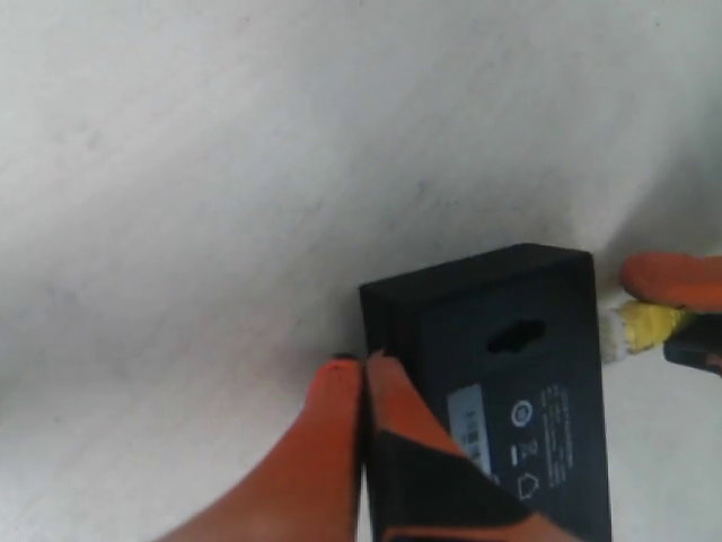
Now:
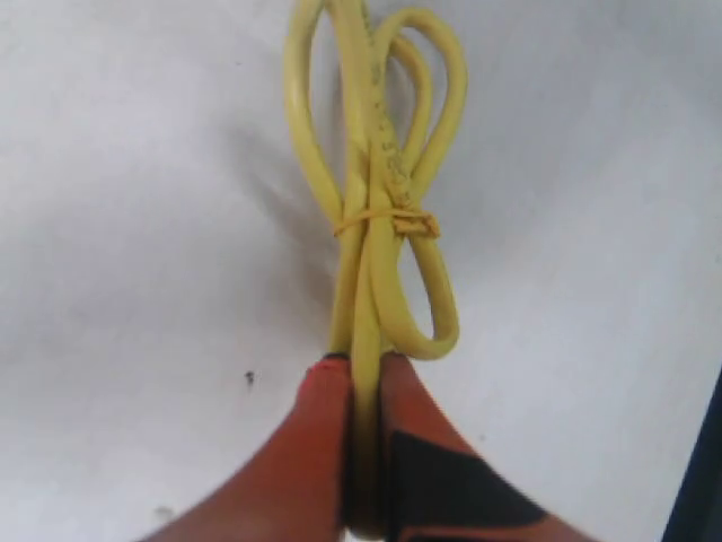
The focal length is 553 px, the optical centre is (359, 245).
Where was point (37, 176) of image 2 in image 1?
[677, 429]
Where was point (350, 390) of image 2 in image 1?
on the gripper
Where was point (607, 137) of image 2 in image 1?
out of view
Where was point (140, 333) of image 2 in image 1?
[687, 523]
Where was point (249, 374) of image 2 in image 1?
out of view
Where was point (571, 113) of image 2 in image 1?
out of view
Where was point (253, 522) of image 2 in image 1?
on the gripper
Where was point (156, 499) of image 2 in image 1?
out of view
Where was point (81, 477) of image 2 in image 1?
out of view
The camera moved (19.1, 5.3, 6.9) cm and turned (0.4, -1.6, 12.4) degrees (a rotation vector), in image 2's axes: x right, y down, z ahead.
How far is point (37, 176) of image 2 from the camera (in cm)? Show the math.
In image 1: (677, 429)
Lens distortion: small
Without the rotation = (677, 429) rotated by (-0.4, 1.6, -12.4) degrees = (732, 361)
Disparity in x = 732 − 37 = 695 px
Pixels from centre = 732 − 359 = 373 px
Depth = (focal length × move right − pixels from centre × move ahead) ÷ disparity = (553 × 19.1 − 373 × 6.9) ÷ 695 = (10562.3 − 2573.7) ÷ 695 = 7988.6 ÷ 695 = 11.5 cm
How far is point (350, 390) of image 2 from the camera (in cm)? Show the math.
In image 1: it moves with the camera, so can't triangulate
Depth ≈ 9.8 cm
